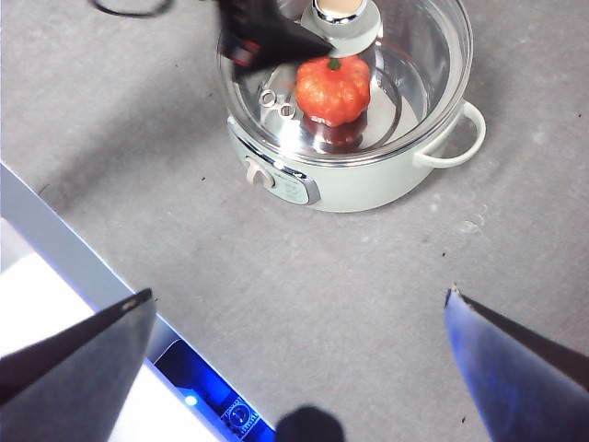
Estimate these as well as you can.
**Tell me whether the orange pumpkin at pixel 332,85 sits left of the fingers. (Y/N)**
N

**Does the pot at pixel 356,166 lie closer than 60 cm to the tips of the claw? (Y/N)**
Y

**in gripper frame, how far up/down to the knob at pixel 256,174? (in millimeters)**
34 mm down

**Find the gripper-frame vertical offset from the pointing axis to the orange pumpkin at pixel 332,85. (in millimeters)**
47 mm up

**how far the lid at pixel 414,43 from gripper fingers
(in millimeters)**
~398 mm

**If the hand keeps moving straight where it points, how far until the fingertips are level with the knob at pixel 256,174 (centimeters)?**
~28.2 cm

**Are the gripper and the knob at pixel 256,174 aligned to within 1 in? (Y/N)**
N

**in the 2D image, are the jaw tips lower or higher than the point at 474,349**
higher

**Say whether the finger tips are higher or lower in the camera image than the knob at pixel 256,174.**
lower

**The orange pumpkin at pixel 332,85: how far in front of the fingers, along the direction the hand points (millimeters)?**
~322 mm

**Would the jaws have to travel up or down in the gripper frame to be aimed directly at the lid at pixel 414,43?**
up

